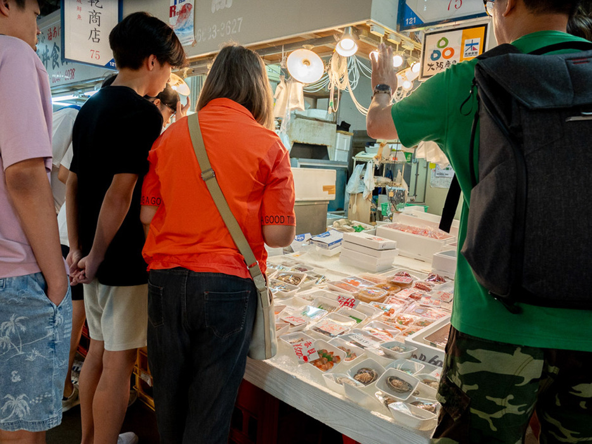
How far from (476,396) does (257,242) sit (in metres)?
0.86

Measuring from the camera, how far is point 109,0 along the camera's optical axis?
15.9 ft

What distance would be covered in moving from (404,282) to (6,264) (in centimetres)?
231

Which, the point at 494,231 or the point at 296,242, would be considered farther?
the point at 296,242

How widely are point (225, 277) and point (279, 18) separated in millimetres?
3012

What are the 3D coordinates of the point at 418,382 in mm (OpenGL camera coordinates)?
(461, -608, -1494)

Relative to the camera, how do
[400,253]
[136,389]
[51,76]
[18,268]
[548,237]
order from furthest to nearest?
[51,76], [400,253], [136,389], [18,268], [548,237]

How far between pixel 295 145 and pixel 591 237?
249 inches

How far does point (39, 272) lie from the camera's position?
1.25 meters

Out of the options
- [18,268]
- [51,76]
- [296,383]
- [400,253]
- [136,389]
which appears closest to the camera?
[18,268]

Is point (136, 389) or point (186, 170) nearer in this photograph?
point (186, 170)

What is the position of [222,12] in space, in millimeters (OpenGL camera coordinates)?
(-764, 2163, -4094)

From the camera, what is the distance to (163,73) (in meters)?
1.90

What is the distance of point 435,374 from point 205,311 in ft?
3.10

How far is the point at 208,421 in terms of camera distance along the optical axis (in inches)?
55.9

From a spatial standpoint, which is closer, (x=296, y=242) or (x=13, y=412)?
(x=13, y=412)

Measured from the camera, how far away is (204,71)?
468 cm

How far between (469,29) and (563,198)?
252cm

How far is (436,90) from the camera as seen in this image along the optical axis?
3.61 feet

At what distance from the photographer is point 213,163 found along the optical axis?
1.38 meters

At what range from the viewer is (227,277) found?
4.50ft

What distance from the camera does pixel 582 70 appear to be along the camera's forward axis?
87cm

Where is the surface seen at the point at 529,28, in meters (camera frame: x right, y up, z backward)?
(0.63, 0.52, -1.06)
